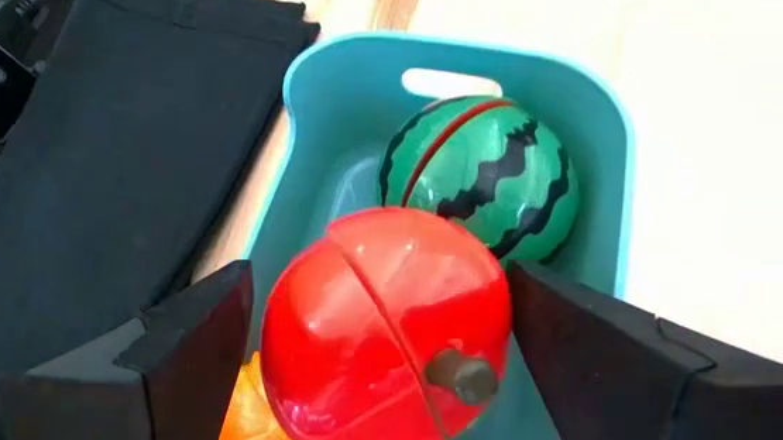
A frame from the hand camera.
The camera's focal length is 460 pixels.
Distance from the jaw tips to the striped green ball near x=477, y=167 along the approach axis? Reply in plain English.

It's 24 millimetres.

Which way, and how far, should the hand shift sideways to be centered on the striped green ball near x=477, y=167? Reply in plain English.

29 millimetres to the right or so.

